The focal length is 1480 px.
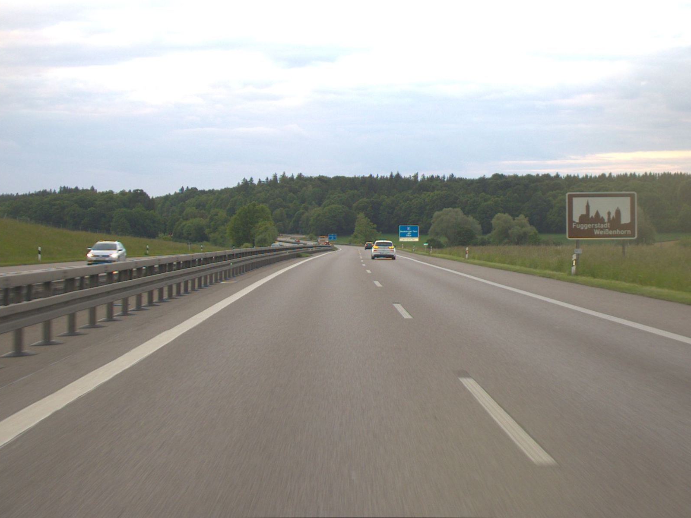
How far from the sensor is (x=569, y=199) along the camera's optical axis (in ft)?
209

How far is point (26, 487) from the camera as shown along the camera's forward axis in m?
8.94

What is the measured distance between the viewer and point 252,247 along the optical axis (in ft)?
205

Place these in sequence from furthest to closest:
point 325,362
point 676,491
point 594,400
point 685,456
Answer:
1. point 325,362
2. point 594,400
3. point 685,456
4. point 676,491

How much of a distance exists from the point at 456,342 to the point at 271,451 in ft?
36.6

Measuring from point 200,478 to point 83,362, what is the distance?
8.81m

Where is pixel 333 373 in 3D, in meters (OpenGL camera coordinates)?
(-0.13, -1.27, -16.50)

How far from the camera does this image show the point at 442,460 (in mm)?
10168

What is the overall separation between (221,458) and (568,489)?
2.48 meters

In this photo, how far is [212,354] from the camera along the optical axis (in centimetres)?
1867

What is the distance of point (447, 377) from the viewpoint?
636 inches

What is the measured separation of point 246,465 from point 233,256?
4364cm

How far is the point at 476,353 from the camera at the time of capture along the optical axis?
19.5 metres

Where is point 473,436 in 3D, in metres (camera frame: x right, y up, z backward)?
(0.98, -1.35, -11.34)

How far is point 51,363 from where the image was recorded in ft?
59.1

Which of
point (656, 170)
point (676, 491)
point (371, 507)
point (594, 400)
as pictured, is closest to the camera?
point (371, 507)

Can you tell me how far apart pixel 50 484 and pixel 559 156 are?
5621cm

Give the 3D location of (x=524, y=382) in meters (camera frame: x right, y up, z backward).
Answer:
(1.89, -1.29, -15.60)

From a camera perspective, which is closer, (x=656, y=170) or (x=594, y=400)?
(x=594, y=400)

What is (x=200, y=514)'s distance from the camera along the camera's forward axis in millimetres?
8235

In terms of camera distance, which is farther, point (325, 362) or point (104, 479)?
point (325, 362)

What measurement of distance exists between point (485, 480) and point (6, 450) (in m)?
3.42

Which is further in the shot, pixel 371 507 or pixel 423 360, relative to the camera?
pixel 423 360
